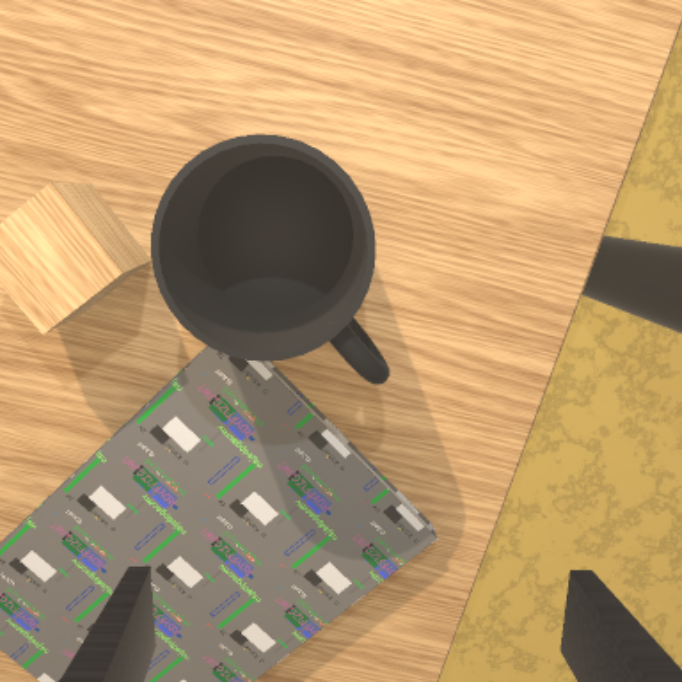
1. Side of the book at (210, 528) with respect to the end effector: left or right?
left
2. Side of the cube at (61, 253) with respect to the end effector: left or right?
left
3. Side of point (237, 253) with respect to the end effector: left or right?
left
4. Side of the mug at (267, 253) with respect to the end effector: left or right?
left
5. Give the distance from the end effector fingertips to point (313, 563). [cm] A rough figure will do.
22 centimetres
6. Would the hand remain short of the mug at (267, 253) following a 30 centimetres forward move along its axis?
no
